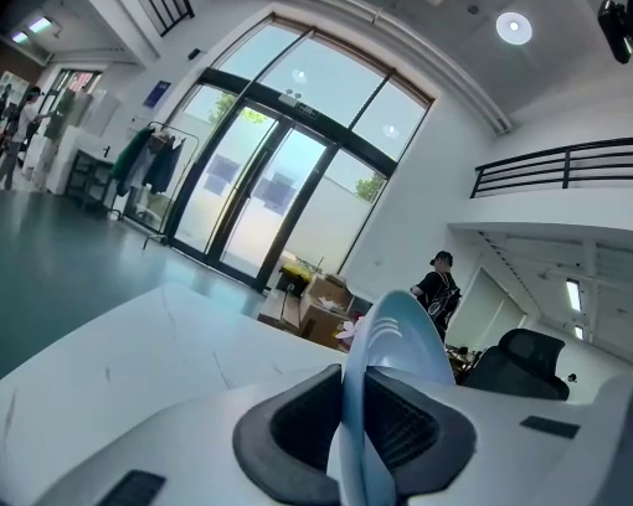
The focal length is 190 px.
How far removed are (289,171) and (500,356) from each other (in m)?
2.930

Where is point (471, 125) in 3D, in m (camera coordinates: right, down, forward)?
(2.717, -2.501, 2.456)

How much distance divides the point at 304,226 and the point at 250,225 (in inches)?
30.05

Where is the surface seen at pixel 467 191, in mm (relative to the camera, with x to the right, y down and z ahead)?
(2506, -1135, 2533)

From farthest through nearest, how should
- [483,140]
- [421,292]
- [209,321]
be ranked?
[483,140] > [421,292] > [209,321]

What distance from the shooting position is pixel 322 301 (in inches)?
79.16

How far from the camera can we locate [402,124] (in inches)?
104.93

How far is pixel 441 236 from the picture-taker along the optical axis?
100.85 inches

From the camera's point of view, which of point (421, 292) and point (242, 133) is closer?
point (421, 292)

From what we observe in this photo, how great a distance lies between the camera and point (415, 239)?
99.66 inches

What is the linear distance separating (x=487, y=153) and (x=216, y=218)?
4771 millimetres

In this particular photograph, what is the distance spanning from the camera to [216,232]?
8.403ft

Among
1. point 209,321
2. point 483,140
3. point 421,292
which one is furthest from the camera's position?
point 483,140

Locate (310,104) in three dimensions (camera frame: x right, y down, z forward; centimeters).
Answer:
(-15.8, -225.6, 252.9)

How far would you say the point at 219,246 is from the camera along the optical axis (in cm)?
258.5

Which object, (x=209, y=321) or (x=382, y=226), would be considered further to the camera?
(x=382, y=226)

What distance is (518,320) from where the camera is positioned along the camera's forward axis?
3026 mm

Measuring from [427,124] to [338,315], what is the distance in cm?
323.9

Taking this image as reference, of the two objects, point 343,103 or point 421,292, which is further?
point 343,103

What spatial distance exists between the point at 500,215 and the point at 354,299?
2.182 meters

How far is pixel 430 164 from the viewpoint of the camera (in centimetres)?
248.4

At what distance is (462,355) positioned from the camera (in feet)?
8.619

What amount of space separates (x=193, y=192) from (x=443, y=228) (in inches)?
149.17
